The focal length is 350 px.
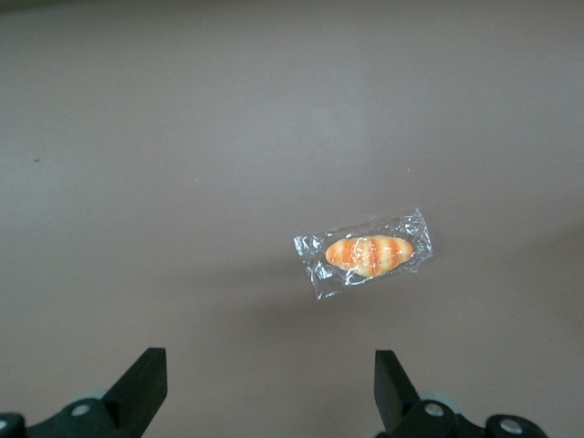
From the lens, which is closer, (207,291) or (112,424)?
(112,424)

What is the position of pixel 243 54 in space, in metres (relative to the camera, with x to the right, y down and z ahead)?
(-0.078, -0.257, 0.533)

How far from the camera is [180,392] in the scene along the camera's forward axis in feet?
1.962

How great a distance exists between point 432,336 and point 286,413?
27.8cm

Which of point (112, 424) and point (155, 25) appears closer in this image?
point (112, 424)

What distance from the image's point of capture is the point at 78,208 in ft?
1.866

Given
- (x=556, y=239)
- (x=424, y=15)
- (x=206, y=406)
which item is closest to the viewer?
(x=424, y=15)

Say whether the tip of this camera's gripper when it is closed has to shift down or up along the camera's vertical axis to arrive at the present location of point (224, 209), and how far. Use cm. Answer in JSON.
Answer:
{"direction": "up", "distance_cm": 7.5}

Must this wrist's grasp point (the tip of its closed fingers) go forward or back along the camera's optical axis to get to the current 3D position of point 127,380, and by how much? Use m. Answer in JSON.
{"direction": "back", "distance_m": 0.044}

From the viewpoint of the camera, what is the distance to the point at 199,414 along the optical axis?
60.1 cm

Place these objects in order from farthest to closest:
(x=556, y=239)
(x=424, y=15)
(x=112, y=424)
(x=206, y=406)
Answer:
(x=206, y=406), (x=556, y=239), (x=424, y=15), (x=112, y=424)

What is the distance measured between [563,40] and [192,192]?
0.598 metres

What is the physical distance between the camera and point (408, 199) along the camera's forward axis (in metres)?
0.552

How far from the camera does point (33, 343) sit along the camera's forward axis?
59.4 cm

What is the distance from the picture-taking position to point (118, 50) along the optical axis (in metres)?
0.538

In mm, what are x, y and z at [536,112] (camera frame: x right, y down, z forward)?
(365, -168, 532)

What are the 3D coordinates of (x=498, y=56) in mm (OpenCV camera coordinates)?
(304, -250, 524)

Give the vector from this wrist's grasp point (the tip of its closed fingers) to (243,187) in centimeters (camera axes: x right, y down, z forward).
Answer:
(-6.9, -10.9, 39.4)

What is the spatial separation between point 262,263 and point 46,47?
18.43 inches

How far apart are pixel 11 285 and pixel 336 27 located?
66.6cm

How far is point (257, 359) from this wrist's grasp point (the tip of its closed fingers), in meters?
0.461

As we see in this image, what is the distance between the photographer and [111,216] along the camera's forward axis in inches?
22.39

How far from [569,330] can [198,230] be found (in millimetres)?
622

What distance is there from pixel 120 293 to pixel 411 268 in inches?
18.76

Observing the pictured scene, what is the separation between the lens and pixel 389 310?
573mm

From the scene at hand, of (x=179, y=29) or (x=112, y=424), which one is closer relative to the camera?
(x=112, y=424)

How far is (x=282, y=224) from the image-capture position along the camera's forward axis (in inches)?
22.14
